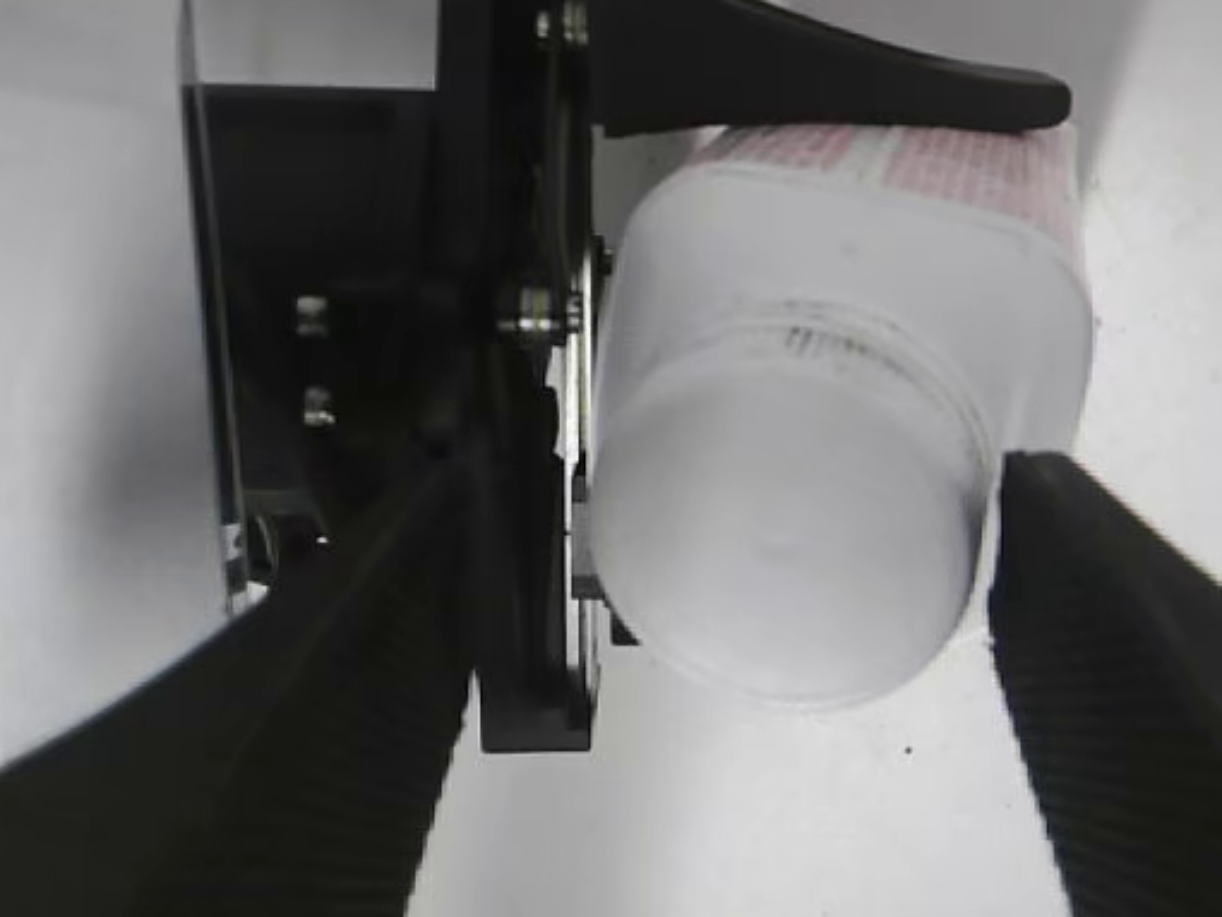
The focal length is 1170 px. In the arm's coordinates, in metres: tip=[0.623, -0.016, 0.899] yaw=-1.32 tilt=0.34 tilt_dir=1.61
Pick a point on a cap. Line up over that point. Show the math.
Cap: at (779, 536)
Spot straight below the gripper: (735, 545)
Gap right in the image: about 0.007 m
Gap up in the image: about 0.006 m
Image right, in the arm's axes = (cos(yaw), sin(yaw)) = (cos(-1.32), sin(-1.32)) = (0.248, -0.969)
Image up, in the arm's axes = (-sin(yaw), cos(yaw)) = (0.969, 0.248)
Move = gap right * image right + gap up * image up = 0.007 * (0.248, -0.969) + 0.006 * (0.969, 0.248) = (0.008, -0.005) m
New position = tip + move = (0.623, -0.016) + (0.008, -0.005) = (0.631, -0.021) m
Distance to move = sqrt(0.008^2 + (-0.005)^2) = 0.009 m
Lined up to begin with (within 0.02 m)? 0.009 < 0.02, so yes
